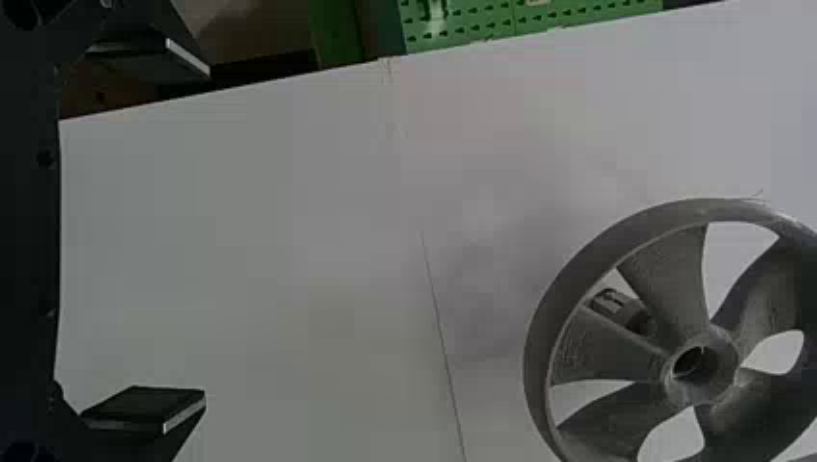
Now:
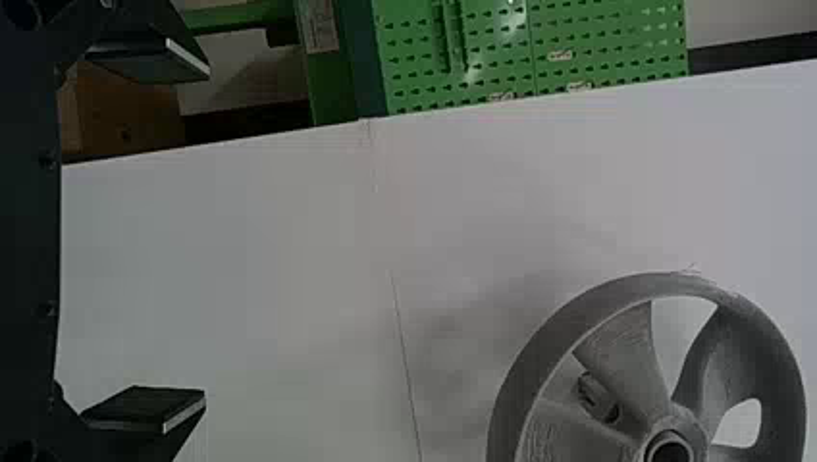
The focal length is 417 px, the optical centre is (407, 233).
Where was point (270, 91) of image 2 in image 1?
[241, 47]
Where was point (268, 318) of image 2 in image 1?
[300, 263]
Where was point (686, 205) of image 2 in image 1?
[687, 127]
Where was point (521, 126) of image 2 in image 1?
[534, 57]
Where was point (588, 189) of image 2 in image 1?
[598, 117]
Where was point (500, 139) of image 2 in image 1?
[514, 72]
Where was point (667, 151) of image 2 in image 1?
[670, 76]
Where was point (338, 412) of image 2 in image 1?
[374, 347]
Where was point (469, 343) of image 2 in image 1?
[492, 272]
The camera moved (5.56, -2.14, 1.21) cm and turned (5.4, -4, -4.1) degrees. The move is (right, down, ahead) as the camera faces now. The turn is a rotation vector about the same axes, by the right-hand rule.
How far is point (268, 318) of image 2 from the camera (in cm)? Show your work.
Match in image 1: (300, 263)
Lens distortion: small
With the camera's turn undone = (300, 263) rotated by (-5.4, 4, 4.1) degrees = (326, 295)
Shift in x = 326 - 268 = 58 px
Pixels from centre = 326 - 407 = -81 px
Depth = (focal length × move right - pixels from centre × move ahead) / shift = (417 × 5.56 - (-81) × 1.21) / 58 = (2318.52 - (-98.01)) / 58 = 2416.53 / 58 = 41.7 cm
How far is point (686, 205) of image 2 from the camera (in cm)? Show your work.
Match in image 1: (687, 127)
Lens distortion: small
With the camera's turn undone = (687, 127) rotated by (-5.4, 4, 4.1) degrees = (732, 185)
Shift in x = 732 - 686 = 46 px
Pixels from centre = 732 - 407 = 325 px
Depth = (focal length × move right - pixels from centre × move ahead) / shift = (417 × 5.56 - 325 × 1.21) / 46 = (2318.52 - 393.25) / 46 = 1925.27 / 46 = 41.9 cm
